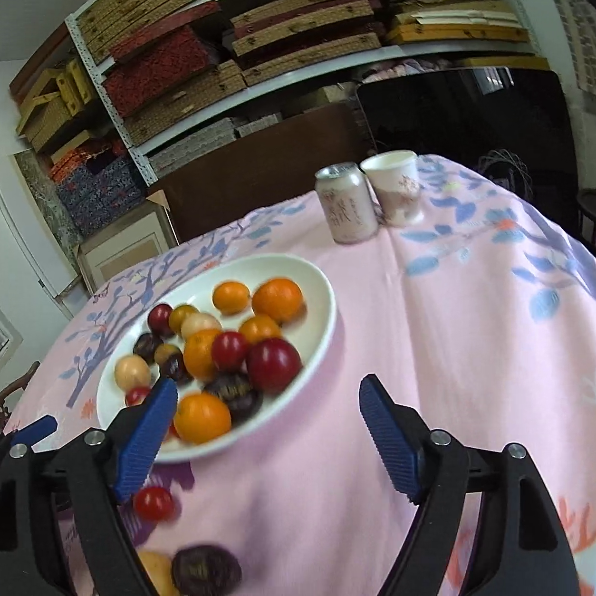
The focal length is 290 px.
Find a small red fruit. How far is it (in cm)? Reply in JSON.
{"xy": [227, 349], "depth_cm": 21.1}
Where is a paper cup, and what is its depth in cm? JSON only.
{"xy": [396, 187], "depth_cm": 30.2}
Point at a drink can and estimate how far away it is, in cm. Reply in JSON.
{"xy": [346, 206], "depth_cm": 32.3}
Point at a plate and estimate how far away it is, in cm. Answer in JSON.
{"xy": [306, 273], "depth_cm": 28.6}
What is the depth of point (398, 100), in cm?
73.2
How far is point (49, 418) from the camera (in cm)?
22.1
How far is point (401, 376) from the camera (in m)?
0.19
